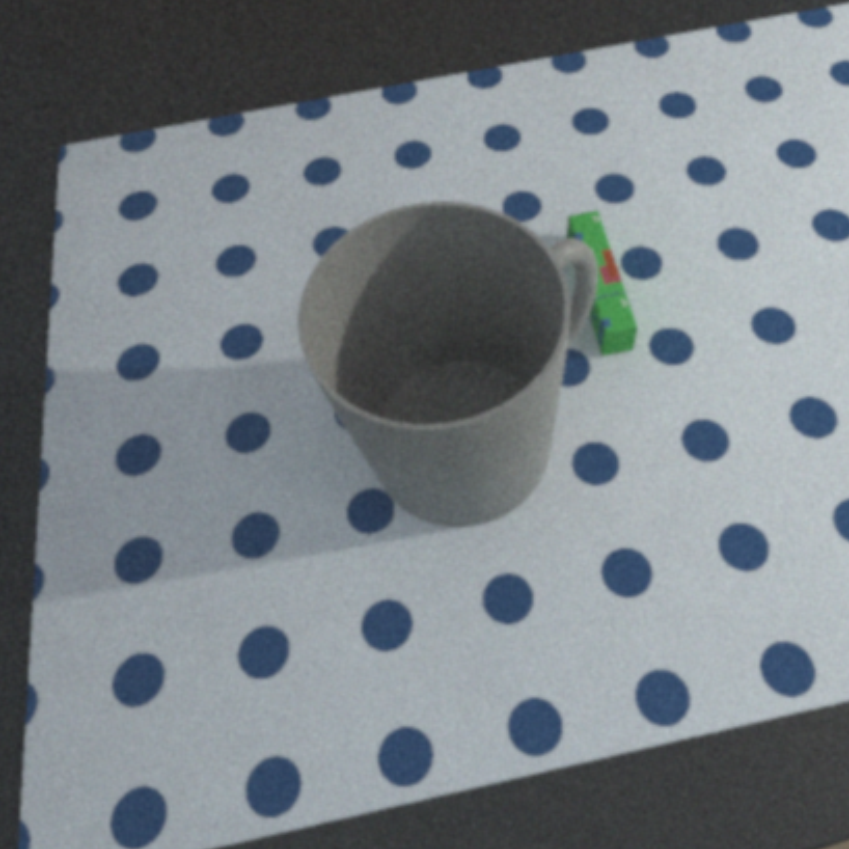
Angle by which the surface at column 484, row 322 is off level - 87 degrees
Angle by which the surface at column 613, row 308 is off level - 0 degrees
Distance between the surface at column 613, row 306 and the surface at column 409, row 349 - 10.3 centimeters
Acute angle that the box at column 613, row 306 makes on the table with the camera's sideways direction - 81 degrees
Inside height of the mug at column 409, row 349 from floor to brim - 11.0 centimeters
